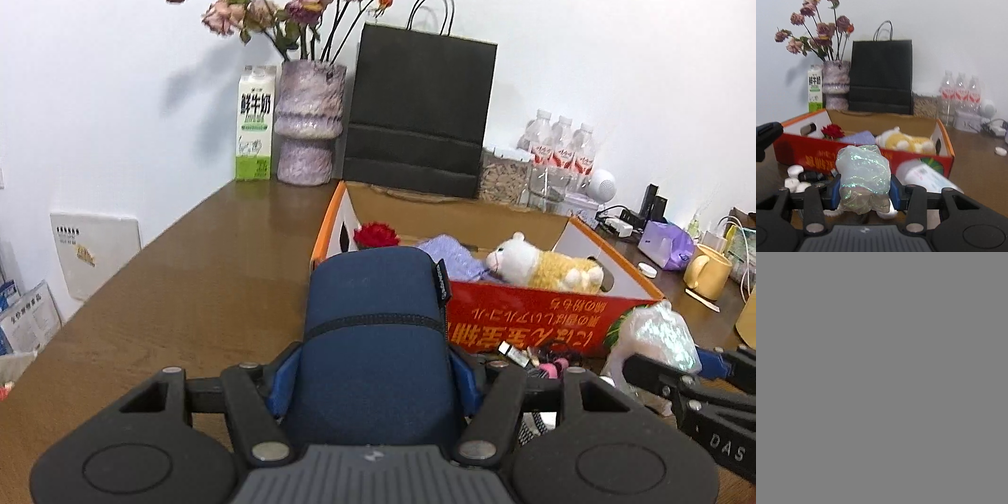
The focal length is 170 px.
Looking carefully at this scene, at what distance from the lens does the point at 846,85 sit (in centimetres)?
72.4

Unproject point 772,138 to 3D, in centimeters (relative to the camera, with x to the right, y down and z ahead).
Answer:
(-15.7, 1.6, 20.8)

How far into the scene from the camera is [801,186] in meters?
0.21

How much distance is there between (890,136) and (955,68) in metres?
0.56

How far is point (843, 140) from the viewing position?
435 millimetres

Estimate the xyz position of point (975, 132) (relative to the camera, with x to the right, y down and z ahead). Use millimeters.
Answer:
(372, 20, 606)

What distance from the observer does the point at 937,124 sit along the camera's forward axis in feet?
1.40

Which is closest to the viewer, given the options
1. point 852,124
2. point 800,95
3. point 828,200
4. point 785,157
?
point 828,200

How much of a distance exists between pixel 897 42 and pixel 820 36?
302 mm

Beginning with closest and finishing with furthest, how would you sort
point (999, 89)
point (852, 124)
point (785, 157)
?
point (785, 157) → point (852, 124) → point (999, 89)

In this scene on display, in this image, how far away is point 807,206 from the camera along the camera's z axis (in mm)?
66

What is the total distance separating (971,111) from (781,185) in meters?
0.72

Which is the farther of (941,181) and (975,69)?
(975,69)

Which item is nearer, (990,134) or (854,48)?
(990,134)

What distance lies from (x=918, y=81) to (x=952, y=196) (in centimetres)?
72.1

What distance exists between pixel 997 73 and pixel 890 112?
558mm

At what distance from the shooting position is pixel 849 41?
759mm

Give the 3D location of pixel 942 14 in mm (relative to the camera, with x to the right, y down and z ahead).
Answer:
(291, -518, 633)

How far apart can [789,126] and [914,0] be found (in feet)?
2.51

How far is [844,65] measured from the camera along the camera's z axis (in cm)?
69.7

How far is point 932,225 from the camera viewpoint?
0.496ft

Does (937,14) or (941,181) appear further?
(937,14)

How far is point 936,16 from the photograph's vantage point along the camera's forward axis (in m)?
0.64
